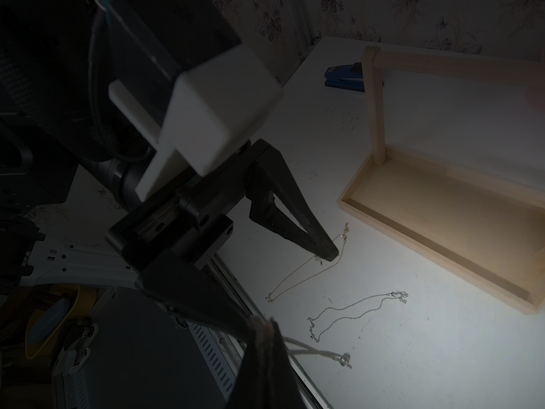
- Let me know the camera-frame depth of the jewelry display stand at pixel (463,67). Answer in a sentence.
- The jewelry display stand at pixel (463,67) has a depth from the camera of 25.1 cm.
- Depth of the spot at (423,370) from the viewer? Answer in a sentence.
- Looking through the camera, the spot at (423,370) is about 35.6 cm away.
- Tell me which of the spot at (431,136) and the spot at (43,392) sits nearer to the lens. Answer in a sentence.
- In the comparison between the spot at (431,136) and the spot at (43,392), the closer to the camera is the spot at (431,136).
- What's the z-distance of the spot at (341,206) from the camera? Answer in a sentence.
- The distance between the lens and the spot at (341,206) is 48.7 cm.
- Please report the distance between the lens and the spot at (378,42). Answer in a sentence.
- From the lens, the spot at (378,42) is about 66.0 cm away.
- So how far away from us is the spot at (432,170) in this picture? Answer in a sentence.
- The scene depth at the spot at (432,170) is 45.5 cm.
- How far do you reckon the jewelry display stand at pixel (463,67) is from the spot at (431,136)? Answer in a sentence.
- The distance separating the jewelry display stand at pixel (463,67) and the spot at (431,136) is roughly 27.0 cm.
